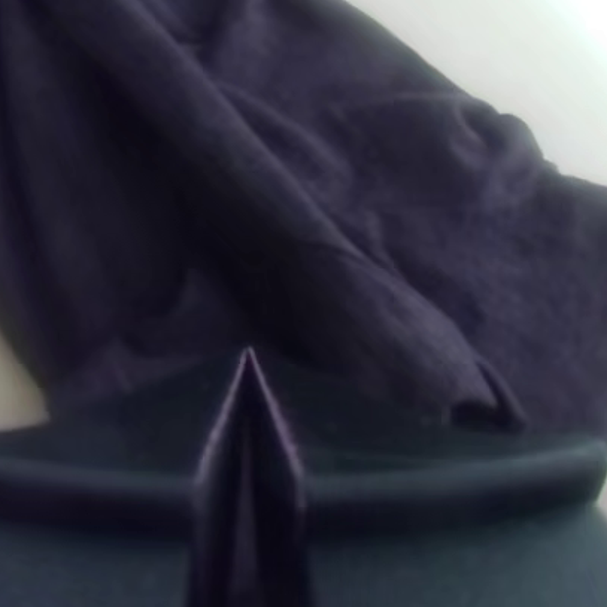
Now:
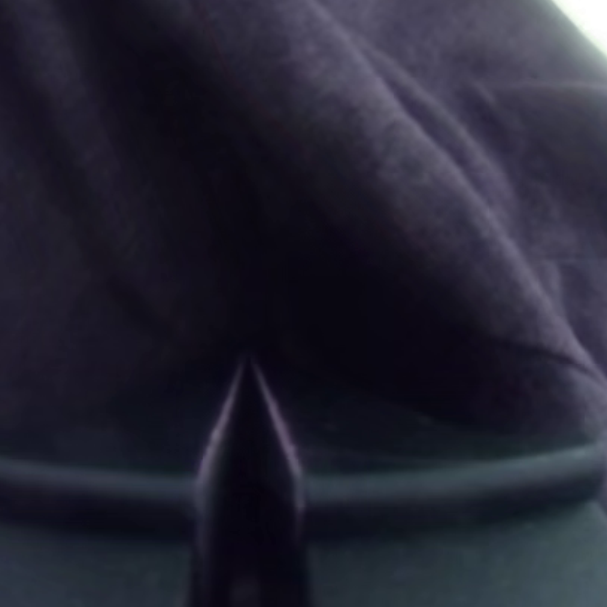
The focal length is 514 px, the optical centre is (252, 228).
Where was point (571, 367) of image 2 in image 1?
[348, 255]
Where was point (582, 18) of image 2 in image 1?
[427, 45]
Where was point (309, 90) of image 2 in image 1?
[201, 128]
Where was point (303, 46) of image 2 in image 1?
[198, 105]
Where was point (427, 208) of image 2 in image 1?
[259, 180]
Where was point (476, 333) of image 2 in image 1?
[292, 240]
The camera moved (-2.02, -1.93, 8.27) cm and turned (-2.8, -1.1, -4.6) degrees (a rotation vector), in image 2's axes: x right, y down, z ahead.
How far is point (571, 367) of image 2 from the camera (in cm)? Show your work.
In image 1: (348, 255)
Lens distortion: too large to triangulate
Estimated depth ≈ 6.9 cm
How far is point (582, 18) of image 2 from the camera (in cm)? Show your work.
In image 1: (427, 45)
Lens distortion: too large to triangulate
Estimated depth ≈ 14.7 cm
